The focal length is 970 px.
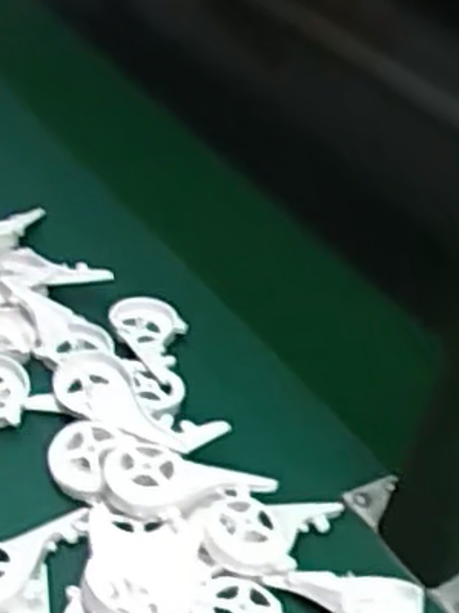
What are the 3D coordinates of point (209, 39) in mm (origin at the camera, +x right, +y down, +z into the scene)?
(-37, -462, 1735)

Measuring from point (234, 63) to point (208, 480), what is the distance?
4.494 feet

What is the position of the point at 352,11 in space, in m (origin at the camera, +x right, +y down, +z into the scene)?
(0.170, -0.412, 1.425)

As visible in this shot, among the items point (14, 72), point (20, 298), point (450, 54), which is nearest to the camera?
point (20, 298)

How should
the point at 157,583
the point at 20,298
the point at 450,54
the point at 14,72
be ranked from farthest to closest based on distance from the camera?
the point at 450,54
the point at 14,72
the point at 20,298
the point at 157,583

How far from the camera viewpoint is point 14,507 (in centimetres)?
50.2

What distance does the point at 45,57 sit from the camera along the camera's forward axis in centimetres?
108.6

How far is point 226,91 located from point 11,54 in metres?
0.82

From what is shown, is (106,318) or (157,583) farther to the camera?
(106,318)

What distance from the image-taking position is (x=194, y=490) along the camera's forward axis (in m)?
0.50

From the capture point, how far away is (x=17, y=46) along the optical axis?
1095 mm

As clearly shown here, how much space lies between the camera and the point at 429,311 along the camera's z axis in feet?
5.36

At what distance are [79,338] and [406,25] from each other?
936 mm

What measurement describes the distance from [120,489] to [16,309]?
17.4 cm

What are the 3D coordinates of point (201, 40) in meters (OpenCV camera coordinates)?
(-0.051, -0.462, 1.744)

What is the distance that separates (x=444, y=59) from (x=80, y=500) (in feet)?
3.42

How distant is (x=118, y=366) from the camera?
1.887ft

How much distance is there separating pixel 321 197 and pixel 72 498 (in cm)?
161.8

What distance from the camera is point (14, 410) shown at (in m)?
0.56

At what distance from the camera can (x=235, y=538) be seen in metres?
0.48

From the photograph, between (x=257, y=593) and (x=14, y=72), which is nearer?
(x=257, y=593)

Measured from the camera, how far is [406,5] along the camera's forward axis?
139.6 cm

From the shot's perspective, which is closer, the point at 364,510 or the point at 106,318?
the point at 364,510
